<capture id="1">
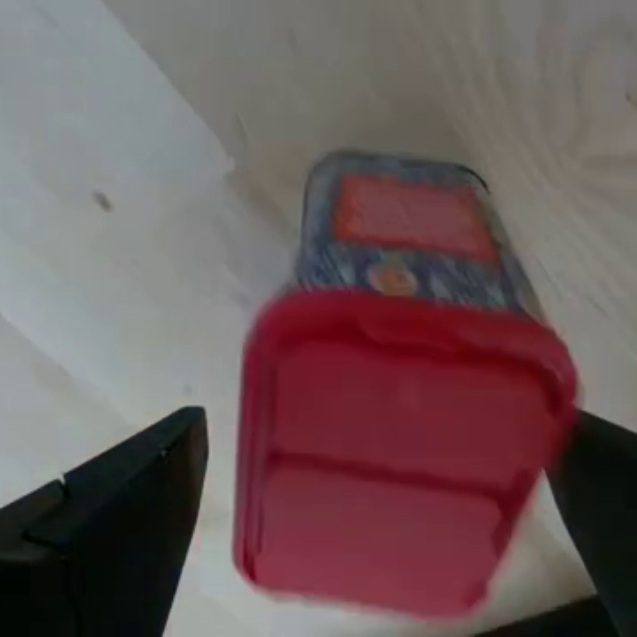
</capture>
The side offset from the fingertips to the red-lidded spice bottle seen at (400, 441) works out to 0.002 m to the right.
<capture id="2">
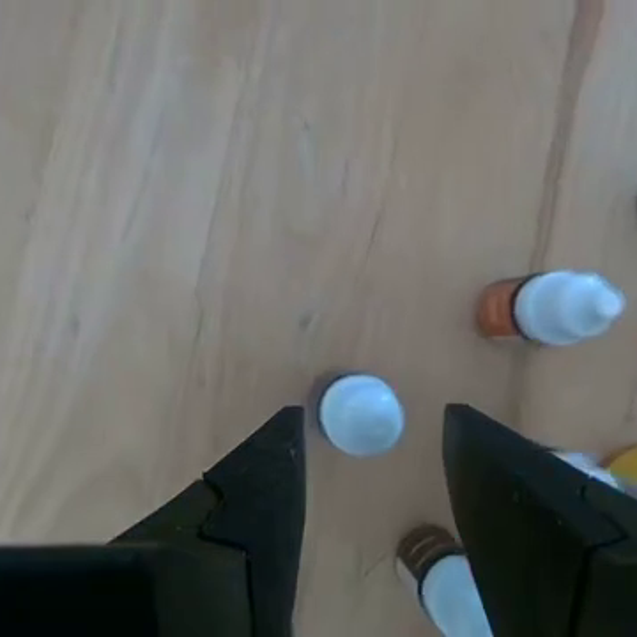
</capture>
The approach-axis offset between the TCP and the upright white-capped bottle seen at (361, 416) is 0.028 m.
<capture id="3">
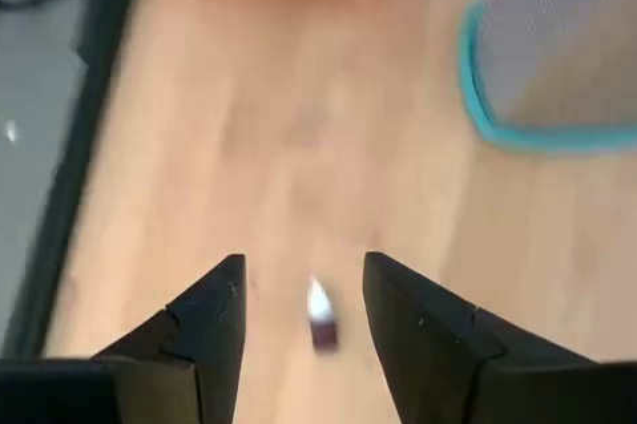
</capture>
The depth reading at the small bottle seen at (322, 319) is 0.311 m.
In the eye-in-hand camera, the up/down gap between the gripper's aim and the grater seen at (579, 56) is 0.048 m up.
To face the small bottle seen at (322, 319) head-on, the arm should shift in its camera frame down.
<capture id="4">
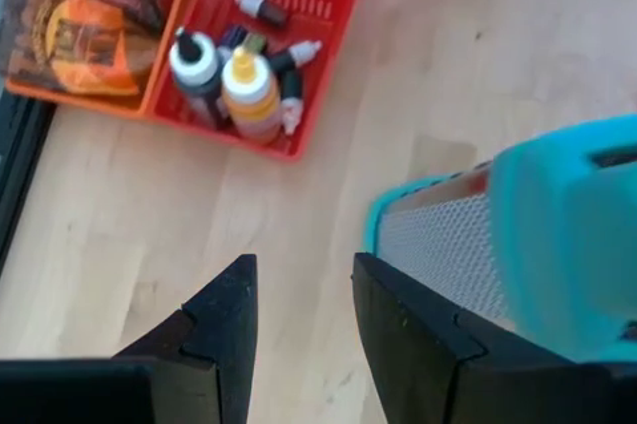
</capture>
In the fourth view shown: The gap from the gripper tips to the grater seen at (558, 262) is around 0.071 m.
